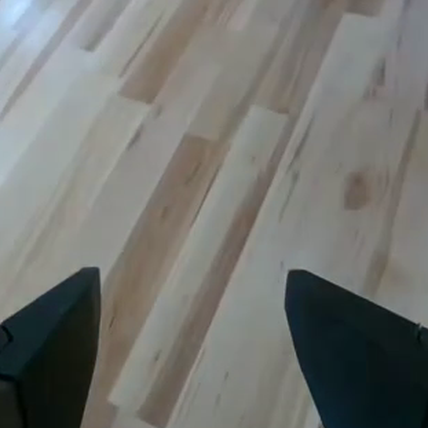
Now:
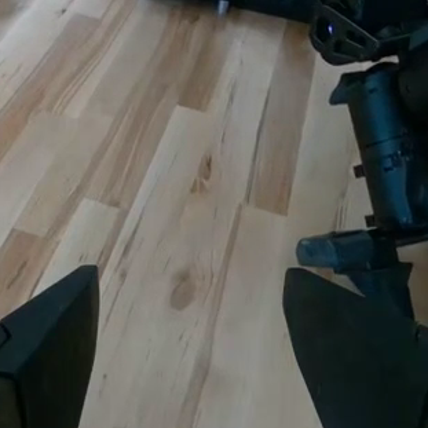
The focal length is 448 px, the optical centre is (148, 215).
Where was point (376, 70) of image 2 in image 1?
moved
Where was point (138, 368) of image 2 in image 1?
[313, 259]
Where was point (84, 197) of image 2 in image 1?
[253, 104]
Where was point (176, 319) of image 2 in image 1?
[351, 218]
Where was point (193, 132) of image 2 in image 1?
[364, 38]
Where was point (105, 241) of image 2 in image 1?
[275, 145]
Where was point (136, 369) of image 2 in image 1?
[312, 261]
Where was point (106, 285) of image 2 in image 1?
[278, 184]
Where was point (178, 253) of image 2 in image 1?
[351, 157]
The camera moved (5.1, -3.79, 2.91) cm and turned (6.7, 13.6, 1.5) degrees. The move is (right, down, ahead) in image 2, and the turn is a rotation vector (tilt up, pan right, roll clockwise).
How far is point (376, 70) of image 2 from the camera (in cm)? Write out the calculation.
Match in image 1: it moved, so can't triangulate
Depth ≈ 32.3 cm
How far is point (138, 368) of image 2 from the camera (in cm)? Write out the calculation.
Match in image 1: (313, 259)
Lens distortion: small
Without the rotation = (313, 259) rotated by (-6.7, -13.6, -1.5) degrees = (203, 306)
Parallax in x = 203 − 138 = 65 px
Pixels from centre = 203 − 148 = 55 px
Depth = (focal length × move right − pixels from centre × move ahead) / parallax = (448 × 5.1 − 55 × 2.91) / 65 = (2284.8 − 160.05) / 65 = 2124.75 / 65 = 32.7 cm
